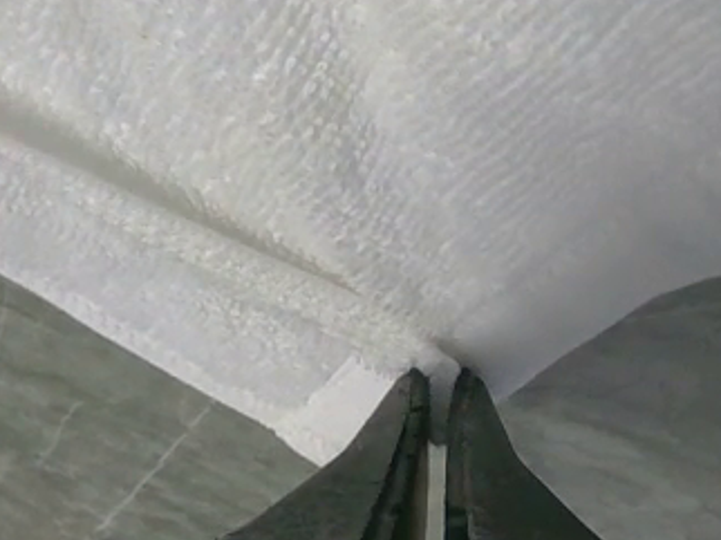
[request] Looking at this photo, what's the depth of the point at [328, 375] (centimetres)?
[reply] 16.5
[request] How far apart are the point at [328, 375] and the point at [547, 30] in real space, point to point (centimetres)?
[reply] 8.1
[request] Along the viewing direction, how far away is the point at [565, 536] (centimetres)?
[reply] 8.0
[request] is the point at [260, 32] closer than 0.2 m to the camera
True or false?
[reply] true
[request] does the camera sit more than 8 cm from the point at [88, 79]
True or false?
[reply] true
